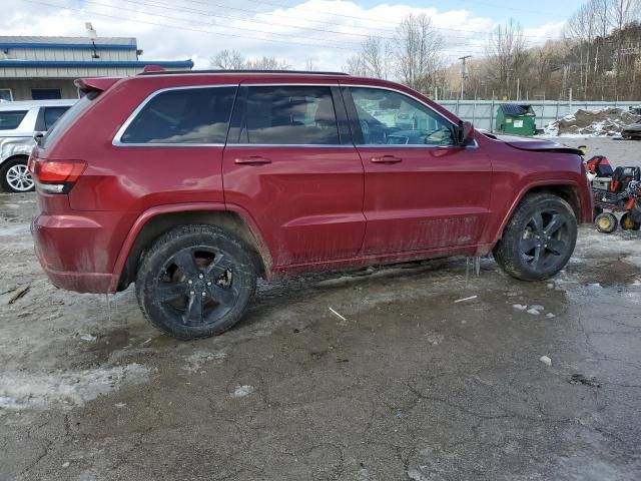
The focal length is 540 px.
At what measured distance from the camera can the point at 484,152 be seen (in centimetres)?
462

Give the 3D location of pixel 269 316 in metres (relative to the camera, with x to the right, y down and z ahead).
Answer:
(-0.41, 0.62, 4.39)

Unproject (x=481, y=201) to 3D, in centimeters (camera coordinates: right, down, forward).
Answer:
(140, -34, 467)

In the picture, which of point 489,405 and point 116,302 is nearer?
point 489,405

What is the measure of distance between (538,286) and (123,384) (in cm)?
374

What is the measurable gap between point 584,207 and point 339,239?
8.69 ft

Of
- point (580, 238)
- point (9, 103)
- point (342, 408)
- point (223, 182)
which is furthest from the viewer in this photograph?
point (9, 103)

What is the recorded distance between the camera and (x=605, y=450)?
8.61 feet

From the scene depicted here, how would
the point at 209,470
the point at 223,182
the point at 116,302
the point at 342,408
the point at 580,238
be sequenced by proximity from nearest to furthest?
1. the point at 209,470
2. the point at 342,408
3. the point at 223,182
4. the point at 116,302
5. the point at 580,238

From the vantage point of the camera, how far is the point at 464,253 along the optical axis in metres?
4.79

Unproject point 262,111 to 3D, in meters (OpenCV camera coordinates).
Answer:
(-0.42, -0.95, 3.96)

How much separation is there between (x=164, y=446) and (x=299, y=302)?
2.14 meters

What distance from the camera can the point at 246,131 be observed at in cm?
388

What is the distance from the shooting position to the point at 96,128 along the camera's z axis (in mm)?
3568

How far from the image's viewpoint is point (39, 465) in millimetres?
2555

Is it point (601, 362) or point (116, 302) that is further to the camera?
point (116, 302)

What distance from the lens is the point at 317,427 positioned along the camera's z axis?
286cm

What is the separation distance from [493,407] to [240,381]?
1.51 meters

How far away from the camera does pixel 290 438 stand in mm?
2764

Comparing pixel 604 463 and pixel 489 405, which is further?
pixel 489 405

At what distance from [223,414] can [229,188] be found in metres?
1.53

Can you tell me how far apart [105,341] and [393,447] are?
2.32m

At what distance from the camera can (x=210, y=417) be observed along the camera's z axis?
296 cm
